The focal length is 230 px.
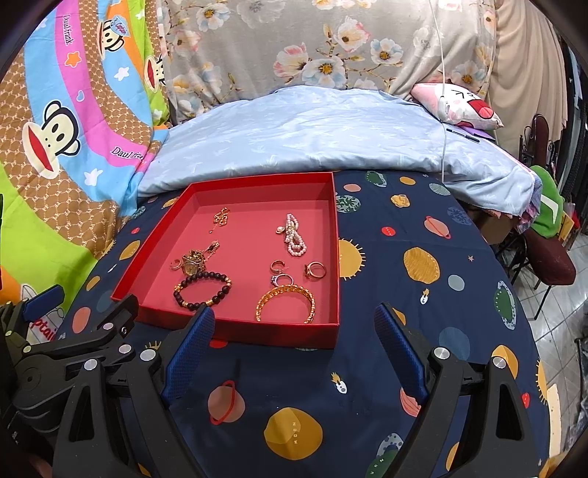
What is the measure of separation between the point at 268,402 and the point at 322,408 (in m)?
0.045

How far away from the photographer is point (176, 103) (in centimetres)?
84.9

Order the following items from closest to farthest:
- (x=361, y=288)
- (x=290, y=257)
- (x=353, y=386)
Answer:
1. (x=353, y=386)
2. (x=361, y=288)
3. (x=290, y=257)

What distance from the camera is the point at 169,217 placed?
0.302 meters

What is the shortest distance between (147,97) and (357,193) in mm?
836

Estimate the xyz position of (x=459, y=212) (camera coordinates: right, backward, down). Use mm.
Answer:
(285, -316, -60)

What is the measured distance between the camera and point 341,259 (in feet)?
0.875

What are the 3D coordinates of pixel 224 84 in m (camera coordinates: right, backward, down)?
(-0.361, -0.902, -0.828)

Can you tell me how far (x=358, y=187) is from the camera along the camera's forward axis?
1.260 feet

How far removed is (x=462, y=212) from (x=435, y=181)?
0.116 metres

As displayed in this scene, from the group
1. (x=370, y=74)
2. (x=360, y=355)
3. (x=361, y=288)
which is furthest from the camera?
(x=370, y=74)

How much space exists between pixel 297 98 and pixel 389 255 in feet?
3.112

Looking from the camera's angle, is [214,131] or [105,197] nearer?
[105,197]

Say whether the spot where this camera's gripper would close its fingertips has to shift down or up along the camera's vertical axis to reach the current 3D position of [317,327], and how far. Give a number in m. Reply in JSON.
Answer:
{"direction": "down", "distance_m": 0.025}

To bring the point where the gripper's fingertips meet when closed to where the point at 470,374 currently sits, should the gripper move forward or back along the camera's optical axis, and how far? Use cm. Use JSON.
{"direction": "back", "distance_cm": 7.2}

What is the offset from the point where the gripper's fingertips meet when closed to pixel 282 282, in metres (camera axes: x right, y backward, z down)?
(-0.015, -0.118, 0.002)

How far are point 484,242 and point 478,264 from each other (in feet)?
0.202

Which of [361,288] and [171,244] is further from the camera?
[171,244]

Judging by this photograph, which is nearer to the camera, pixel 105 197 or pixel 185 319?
pixel 185 319

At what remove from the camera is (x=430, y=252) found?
259 mm

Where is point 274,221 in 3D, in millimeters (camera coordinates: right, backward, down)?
(-31, -331, -38)

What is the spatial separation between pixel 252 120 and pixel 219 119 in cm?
19.3

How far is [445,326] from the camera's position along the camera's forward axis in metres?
0.186

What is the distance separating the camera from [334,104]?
788 millimetres

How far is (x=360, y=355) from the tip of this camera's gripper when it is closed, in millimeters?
98

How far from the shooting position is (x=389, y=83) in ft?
2.855

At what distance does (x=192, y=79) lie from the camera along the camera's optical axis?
0.838 meters
